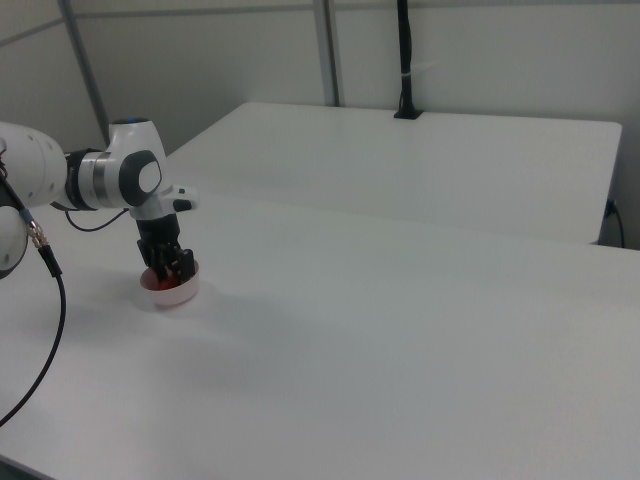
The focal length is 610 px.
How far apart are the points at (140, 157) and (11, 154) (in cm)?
31.4
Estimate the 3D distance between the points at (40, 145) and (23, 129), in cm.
2.8
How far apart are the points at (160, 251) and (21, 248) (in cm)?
51.9
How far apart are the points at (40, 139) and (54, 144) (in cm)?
2.5
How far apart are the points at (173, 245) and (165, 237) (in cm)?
2.5
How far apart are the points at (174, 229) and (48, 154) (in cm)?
40.1
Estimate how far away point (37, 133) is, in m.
0.785
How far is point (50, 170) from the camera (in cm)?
77.7
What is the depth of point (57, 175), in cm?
79.3
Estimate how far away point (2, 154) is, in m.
0.704
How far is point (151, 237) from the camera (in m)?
1.143
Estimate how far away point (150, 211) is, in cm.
111.2
